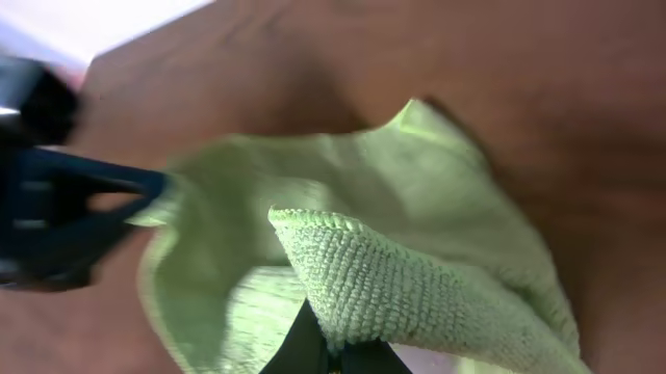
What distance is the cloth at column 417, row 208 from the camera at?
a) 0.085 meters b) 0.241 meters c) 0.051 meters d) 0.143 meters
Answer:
b
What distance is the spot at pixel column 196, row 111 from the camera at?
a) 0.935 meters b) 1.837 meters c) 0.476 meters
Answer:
c
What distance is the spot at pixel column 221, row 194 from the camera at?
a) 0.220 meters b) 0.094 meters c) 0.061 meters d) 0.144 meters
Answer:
a
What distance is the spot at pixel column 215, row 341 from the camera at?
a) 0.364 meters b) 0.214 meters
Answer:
b
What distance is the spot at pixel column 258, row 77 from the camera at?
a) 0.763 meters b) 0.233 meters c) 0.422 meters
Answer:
c
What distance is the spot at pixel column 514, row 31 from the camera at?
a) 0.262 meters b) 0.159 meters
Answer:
a
